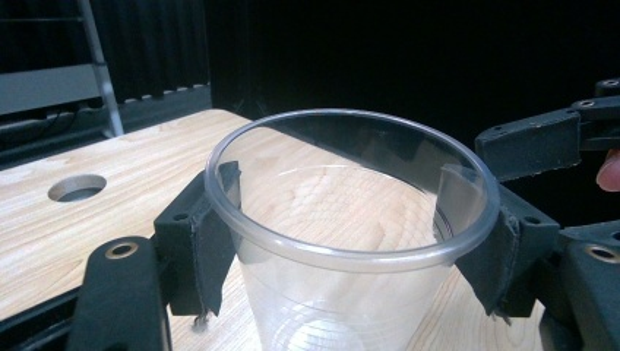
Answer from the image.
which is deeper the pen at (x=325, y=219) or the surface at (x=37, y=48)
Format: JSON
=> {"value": null}
